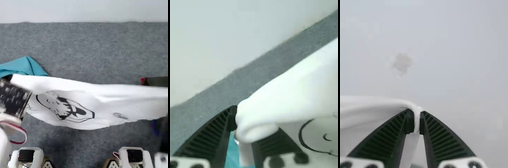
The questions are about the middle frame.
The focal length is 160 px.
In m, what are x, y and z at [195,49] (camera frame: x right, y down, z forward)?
(-0.191, -0.112, 0.512)

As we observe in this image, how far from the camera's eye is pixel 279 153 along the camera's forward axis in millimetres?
84

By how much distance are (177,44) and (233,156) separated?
371 millimetres

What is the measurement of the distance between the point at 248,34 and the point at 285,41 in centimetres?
13.3

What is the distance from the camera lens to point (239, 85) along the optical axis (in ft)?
1.741

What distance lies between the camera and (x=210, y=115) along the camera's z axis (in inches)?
20.13

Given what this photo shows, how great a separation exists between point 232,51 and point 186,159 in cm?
49.1

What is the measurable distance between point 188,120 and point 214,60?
0.226m

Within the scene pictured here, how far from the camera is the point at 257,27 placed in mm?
508

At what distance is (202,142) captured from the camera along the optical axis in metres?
0.089

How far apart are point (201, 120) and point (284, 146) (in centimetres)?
47.7

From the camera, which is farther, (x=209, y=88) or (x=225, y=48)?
(x=209, y=88)

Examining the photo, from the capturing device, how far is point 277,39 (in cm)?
54.8

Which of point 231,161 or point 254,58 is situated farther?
point 254,58

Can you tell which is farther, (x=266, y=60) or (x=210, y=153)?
(x=266, y=60)

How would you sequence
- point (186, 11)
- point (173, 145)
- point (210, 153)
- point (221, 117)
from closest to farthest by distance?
point (210, 153), point (221, 117), point (186, 11), point (173, 145)

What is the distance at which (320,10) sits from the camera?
0.516 meters

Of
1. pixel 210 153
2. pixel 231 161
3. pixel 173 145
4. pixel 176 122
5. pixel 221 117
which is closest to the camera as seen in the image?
pixel 210 153

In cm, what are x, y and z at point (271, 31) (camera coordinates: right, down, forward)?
(5.7, -17.5, 52.5)

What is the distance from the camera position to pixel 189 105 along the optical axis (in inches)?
23.71

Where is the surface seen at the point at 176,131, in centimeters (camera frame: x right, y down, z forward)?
(-27.2, 16.7, 54.3)

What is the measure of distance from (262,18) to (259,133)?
455 mm

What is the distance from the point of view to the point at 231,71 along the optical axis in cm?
59.2
